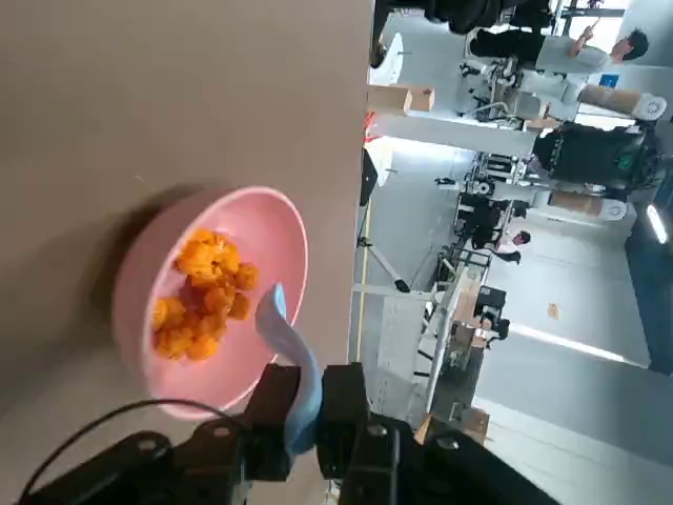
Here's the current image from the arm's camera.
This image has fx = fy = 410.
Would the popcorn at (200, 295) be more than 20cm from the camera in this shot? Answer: yes
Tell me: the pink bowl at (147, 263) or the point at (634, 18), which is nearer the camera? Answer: pink bowl at (147, 263)
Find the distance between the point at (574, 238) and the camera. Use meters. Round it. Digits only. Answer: 8.07
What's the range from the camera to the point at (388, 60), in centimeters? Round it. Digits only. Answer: 213
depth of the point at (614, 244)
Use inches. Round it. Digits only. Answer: 312
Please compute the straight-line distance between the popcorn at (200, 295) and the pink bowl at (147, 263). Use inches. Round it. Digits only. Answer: 3
